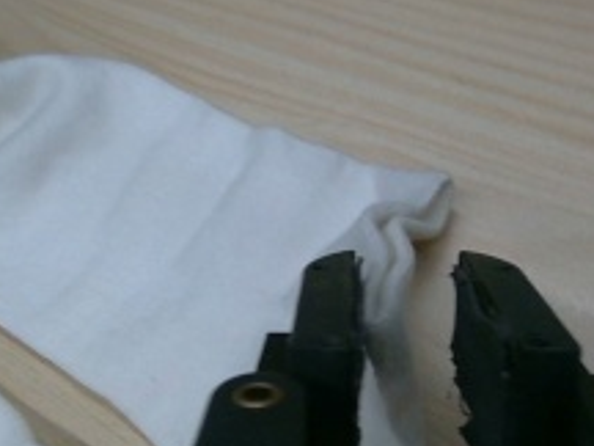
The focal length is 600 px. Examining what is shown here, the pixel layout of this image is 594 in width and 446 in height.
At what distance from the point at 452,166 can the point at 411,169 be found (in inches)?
0.42

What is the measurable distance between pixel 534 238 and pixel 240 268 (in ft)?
0.23

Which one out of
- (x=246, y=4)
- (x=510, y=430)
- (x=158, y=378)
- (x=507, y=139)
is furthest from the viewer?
(x=246, y=4)

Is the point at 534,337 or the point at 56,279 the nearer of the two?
the point at 534,337

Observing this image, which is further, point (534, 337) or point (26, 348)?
point (26, 348)

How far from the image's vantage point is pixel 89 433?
14.0cm

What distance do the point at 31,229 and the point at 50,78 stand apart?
0.05 meters

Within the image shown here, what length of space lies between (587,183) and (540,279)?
29 mm

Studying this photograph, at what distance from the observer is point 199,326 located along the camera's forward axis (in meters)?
0.14

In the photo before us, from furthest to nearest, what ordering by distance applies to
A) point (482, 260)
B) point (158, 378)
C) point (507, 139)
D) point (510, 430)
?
point (507, 139) > point (158, 378) > point (482, 260) > point (510, 430)

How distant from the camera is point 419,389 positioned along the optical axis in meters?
0.11

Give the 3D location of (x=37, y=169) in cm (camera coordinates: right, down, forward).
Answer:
(-7.4, -1.5, 18.0)

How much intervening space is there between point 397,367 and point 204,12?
145mm

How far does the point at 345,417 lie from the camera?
2.82 inches

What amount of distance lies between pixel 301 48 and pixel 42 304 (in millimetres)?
103

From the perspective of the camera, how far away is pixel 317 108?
0.17 m

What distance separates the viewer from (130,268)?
0.16m

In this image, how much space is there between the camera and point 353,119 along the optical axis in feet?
0.55

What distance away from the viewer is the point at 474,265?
0.305 ft

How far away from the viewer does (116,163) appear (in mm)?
177

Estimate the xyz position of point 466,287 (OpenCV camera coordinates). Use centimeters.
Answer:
(2.6, 1.0, 8.9)

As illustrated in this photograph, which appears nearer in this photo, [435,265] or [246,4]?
[435,265]

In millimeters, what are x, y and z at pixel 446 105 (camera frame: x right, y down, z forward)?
(41, -32, 162)
